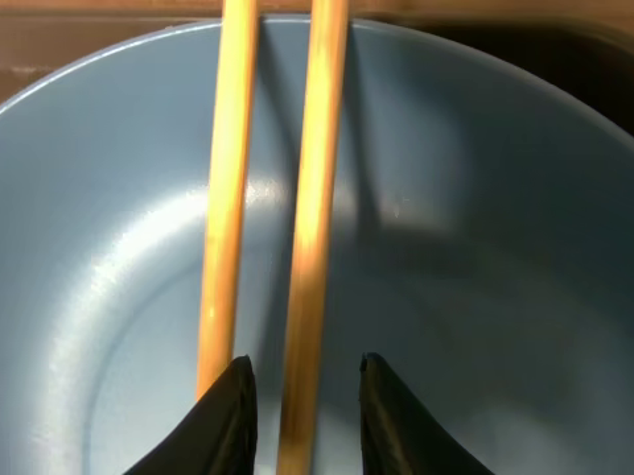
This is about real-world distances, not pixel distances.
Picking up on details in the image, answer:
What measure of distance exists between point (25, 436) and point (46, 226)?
0.207 ft

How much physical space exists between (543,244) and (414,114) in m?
0.042

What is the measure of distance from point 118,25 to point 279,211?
0.092 meters

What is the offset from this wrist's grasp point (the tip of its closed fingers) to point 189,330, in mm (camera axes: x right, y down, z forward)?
(-34, -6, 34)

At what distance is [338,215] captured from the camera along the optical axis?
0.124 metres

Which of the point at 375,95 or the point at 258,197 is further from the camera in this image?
the point at 258,197

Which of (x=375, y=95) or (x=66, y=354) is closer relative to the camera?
(x=375, y=95)

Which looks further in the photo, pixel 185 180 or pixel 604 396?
pixel 185 180

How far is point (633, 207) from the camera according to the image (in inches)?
3.26

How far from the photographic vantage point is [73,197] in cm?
11.3

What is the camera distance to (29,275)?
0.116 m

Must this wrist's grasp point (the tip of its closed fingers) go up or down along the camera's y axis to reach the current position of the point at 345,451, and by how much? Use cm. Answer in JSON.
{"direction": "down", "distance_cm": 2.5}

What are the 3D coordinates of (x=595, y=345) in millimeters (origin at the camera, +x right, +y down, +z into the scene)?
(61, 24, 97)

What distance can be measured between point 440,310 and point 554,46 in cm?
8.6

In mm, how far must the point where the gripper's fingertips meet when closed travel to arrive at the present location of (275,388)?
31

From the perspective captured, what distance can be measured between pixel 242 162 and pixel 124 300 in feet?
0.223

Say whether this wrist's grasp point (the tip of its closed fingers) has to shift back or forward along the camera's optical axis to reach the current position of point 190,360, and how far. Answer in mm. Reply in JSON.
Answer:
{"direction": "forward", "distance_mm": 32}

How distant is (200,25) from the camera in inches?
3.69

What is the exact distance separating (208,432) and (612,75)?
0.143 meters

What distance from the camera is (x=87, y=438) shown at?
0.414 ft

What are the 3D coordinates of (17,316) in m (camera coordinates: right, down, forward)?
(-0.085, 0.022, 0.118)

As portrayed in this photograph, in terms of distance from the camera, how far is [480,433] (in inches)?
4.51

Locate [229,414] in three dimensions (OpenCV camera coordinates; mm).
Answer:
(-15, 31, 74)

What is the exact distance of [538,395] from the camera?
109mm

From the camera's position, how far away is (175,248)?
129mm
